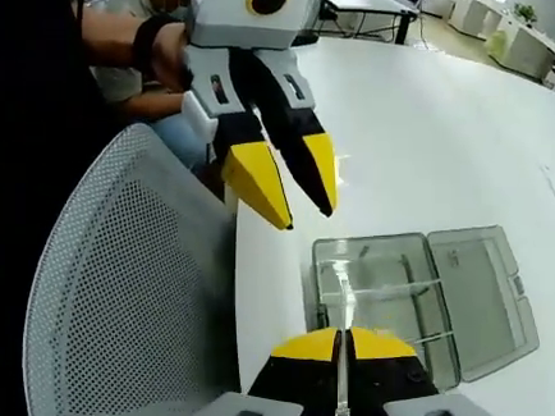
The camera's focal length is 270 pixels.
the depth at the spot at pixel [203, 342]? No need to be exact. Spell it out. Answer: Twenty-five centimetres.
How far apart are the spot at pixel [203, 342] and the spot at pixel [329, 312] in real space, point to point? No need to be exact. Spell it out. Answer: Fourteen centimetres.
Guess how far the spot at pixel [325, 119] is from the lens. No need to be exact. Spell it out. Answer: Forty-two centimetres.
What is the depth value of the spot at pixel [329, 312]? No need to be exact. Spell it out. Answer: Twenty-one centimetres.
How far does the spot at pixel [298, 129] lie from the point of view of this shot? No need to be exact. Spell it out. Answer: Fifteen centimetres.
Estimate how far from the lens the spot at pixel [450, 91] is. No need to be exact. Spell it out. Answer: Forty-nine centimetres.
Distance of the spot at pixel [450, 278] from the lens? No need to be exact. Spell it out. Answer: Twenty-three centimetres.
